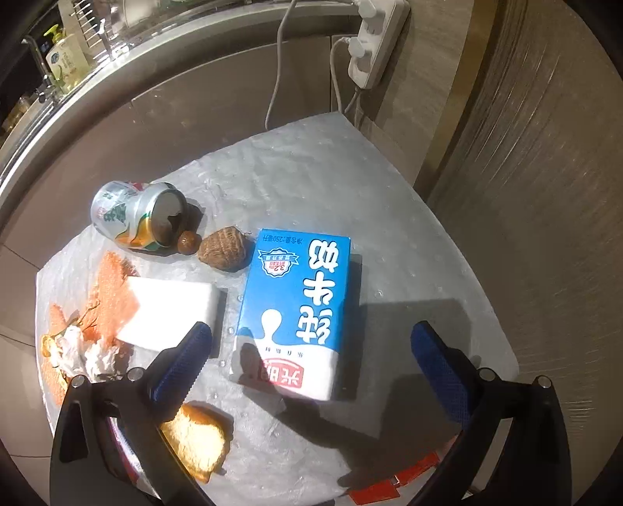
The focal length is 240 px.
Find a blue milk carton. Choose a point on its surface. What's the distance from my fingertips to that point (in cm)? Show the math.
Where the fingertips would meet: pixel (312, 321), depth: about 12.9 cm
Blue milk carton: pixel (288, 336), depth: about 13.4 cm
Forward = object depth - fingertip depth = 13.4 - 12.9 = 0.5 cm
Right of the fingertips: about -1.4 cm
Down from the fingertips: about 1.0 cm
Distance = sqrt(forward^2 + right^2 + down^2) = sqrt(0.5^2 + (-1.4)^2 + 1.0^2) = 1.8 cm
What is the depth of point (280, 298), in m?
0.14
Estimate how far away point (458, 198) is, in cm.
22.1
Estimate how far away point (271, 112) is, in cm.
32.8
